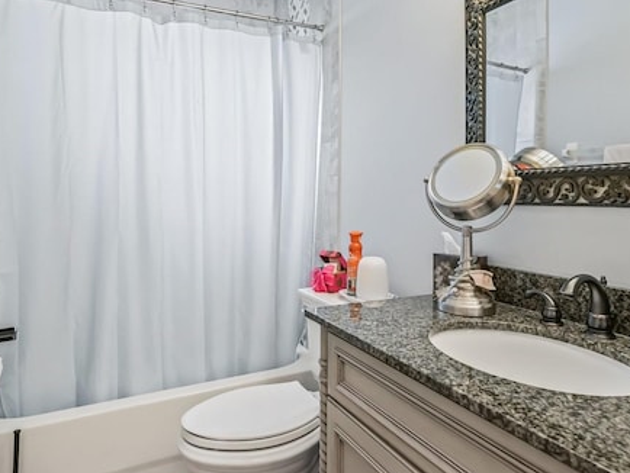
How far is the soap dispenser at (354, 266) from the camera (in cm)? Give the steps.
Edges: (356, 230), (351, 294)
Physical size: about 25.7 cm
Apparent size = sqrt((356 - 351)^2 + (294 - 230)^2) = 64 px
Focal length: about 420 px
Depth = focal length * physical size / apparent size = 420 * 25.7 / 64 = 168.7 cm
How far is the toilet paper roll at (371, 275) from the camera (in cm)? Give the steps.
Edges: (372, 256), (372, 300)
Physical size: about 16.4 cm
Apparent size = 300 - 256 = 44 px
Depth = focal length * physical size / apparent size = 420 * 16.4 / 44 = 156.5 cm
